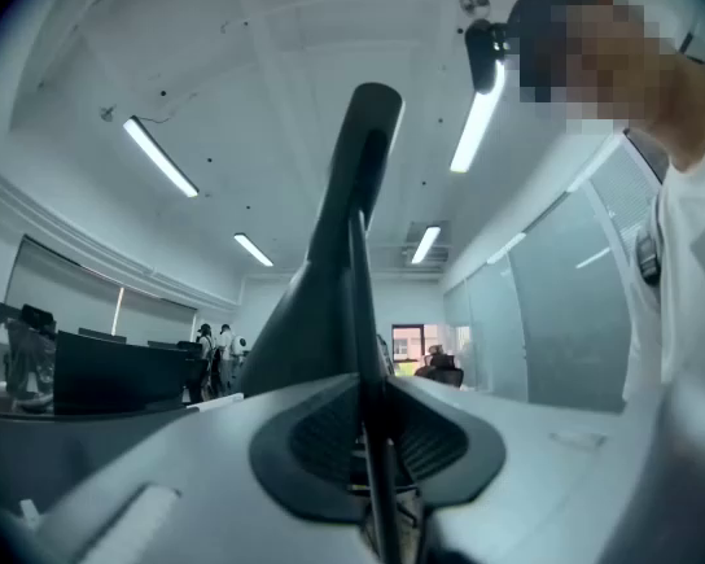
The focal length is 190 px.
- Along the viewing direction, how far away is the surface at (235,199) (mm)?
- 2958mm
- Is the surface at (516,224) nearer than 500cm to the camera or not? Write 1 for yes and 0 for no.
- 1
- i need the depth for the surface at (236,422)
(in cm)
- 5.5cm
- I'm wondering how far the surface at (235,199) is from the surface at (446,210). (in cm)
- 372.8cm
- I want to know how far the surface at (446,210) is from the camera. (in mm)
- 3225mm
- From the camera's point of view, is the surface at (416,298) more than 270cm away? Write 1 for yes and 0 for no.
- 1
